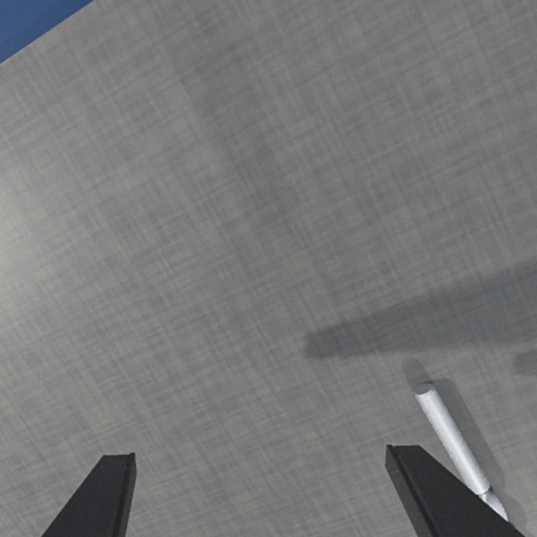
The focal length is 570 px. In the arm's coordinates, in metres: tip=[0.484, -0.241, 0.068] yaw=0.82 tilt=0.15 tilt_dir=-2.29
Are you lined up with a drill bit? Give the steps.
Drill bit: at (456, 445)
Spot straight below the gripper: (268, 380)
Gap right in the image ≈ 0.054 m
Gap up in the image ≈ -0.015 m
Image right, in the arm's axes = (cos(yaw), sin(yaw)) = (cos(0.82), sin(0.82)) = (0.682, 0.731)
Image up, in the arm's axes = (-sin(yaw), cos(yaw)) = (-0.731, 0.682)
Move = gap right × image right + gap up × image up = 0.054 × (0.682, 0.731) + (-0.015) × (-0.731, 0.682) = (0.048, 0.029) m
Target = tip + move = (0.484, -0.241) + (0.048, 0.029) = (0.532, -0.212) m
Distance to move = √(0.048² + 0.029²) = 0.056 m
Lined up (within 0.02 m)? 0.056 ≥ 0.02, so no
